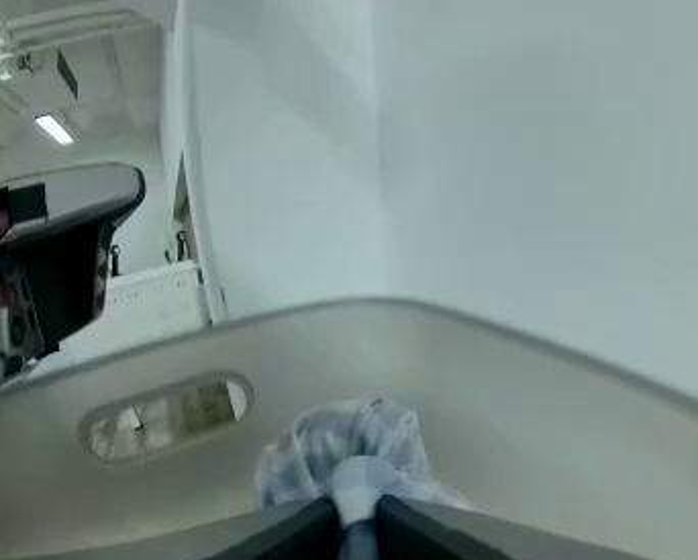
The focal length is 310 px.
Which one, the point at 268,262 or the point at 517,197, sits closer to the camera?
the point at 517,197

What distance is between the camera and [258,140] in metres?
0.29

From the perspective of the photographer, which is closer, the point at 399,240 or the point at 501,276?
the point at 501,276

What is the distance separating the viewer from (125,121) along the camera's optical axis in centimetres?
401.1

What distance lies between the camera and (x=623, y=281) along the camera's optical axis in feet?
0.52

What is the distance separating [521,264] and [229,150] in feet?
0.88

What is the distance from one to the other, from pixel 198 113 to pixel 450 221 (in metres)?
0.25

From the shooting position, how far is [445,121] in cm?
26.6

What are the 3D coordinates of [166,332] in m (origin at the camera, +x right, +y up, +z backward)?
(-0.414, -0.103, -0.636)

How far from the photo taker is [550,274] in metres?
0.20

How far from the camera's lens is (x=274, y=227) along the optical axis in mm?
305

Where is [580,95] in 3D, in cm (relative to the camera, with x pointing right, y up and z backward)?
(14.4, 12.7, -16.4)

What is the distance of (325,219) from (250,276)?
9.9 cm

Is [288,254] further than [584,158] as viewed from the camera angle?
Yes

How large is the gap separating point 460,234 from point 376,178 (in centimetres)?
13.3

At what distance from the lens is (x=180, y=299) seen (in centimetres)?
65.1

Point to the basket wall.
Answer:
(623,426)

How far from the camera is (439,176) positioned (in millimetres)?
283
